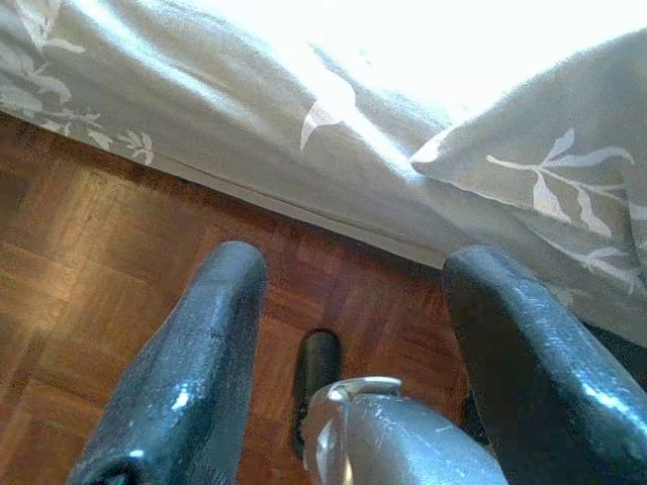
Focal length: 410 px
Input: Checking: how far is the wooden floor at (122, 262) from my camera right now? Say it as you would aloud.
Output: Sixty-five centimetres.
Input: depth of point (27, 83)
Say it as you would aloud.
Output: Thirty-five centimetres.
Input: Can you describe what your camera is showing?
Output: My dark gripper fingers are above a reddish-brown parquet floor, next to pale fabric with a white leaf pattern.
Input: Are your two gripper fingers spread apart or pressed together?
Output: Spread apart
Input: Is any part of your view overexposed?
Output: Yes, the top of the picture is washed out by bright light.
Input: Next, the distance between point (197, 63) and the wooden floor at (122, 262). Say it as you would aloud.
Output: Forty-eight centimetres.
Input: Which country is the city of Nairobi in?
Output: Kenya
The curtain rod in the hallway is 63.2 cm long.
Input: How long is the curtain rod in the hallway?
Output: The curtain rod in the hallway is 63.2 cm long.
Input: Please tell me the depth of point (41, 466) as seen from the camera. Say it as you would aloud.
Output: Sixty-three centimetres.
